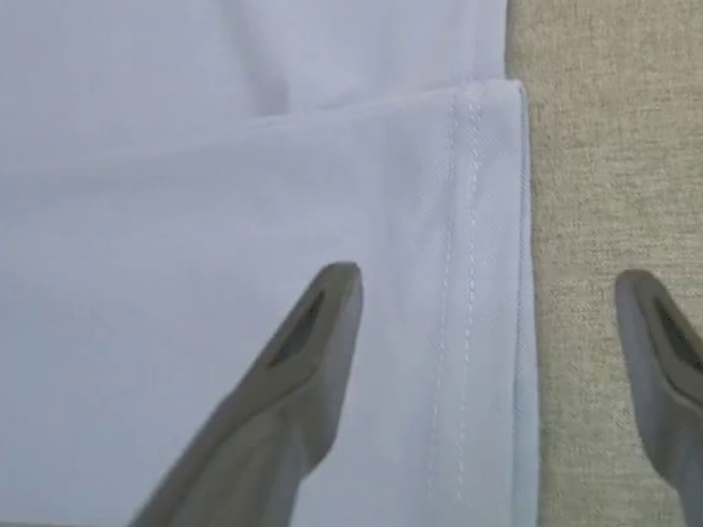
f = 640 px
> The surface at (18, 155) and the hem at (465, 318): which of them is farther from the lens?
That would be the surface at (18, 155).
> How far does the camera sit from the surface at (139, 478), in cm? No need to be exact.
It's roughly 19 centimeters from the lens.
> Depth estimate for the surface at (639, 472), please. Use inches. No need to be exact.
The camera is 6 inches from the surface at (639, 472).
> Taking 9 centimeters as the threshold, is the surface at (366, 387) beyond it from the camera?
yes
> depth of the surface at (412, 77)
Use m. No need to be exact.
0.19 meters or so.
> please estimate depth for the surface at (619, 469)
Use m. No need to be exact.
Depth: 0.14 meters.
